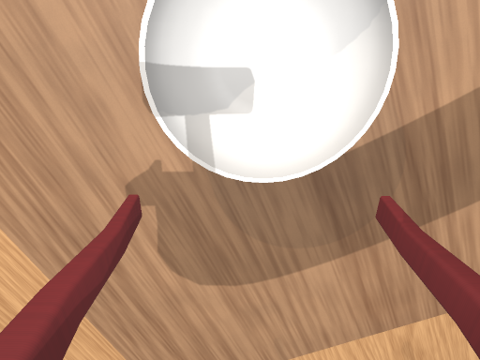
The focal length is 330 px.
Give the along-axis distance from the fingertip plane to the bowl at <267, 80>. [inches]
3

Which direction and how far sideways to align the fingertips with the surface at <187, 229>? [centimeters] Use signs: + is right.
-5

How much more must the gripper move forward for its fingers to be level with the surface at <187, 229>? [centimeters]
9

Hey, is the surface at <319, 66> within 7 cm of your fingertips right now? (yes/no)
no

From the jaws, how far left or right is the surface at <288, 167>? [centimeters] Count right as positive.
+2

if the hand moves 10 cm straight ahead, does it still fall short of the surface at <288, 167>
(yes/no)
no

